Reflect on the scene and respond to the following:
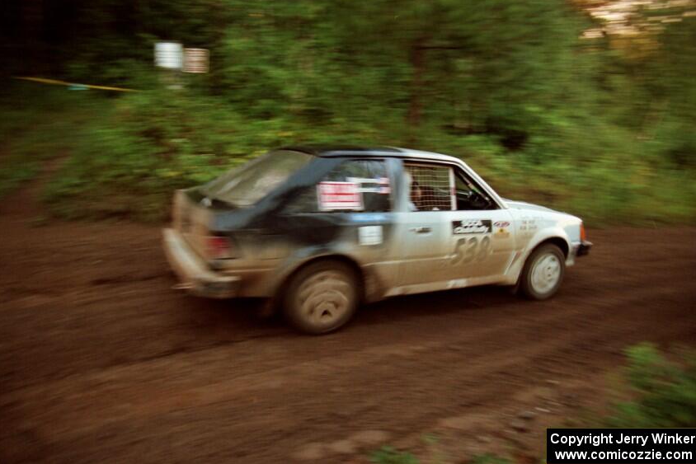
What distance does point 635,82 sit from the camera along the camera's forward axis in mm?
16415

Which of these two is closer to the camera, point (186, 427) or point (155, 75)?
point (186, 427)

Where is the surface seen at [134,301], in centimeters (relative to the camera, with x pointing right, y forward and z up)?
(-203, 497, -66)

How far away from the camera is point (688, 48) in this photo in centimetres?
1438

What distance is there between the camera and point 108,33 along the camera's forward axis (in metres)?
12.2

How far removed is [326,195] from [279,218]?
490 millimetres

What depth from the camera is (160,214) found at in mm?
7464

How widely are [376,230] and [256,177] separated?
46.4 inches

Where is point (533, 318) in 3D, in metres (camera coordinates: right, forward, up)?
(1.88, 5.32, -0.88)

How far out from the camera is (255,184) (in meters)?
4.57

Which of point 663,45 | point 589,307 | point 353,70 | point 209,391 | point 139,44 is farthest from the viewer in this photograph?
point 663,45

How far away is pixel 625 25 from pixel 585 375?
14.2 m

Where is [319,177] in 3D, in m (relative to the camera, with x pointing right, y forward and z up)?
(-0.24, 4.46, 0.46)

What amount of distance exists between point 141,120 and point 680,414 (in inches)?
325

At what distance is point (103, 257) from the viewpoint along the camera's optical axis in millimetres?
5997

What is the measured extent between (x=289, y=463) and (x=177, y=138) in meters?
6.59

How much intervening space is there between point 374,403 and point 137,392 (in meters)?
1.61

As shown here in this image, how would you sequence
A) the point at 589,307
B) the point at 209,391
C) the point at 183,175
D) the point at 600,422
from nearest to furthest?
the point at 600,422, the point at 209,391, the point at 589,307, the point at 183,175

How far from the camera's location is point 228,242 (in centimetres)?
405

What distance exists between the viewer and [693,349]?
4.26 metres

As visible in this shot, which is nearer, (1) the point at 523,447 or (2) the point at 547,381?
(1) the point at 523,447

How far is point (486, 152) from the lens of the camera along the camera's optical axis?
10.9 metres

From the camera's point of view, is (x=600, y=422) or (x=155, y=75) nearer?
(x=600, y=422)
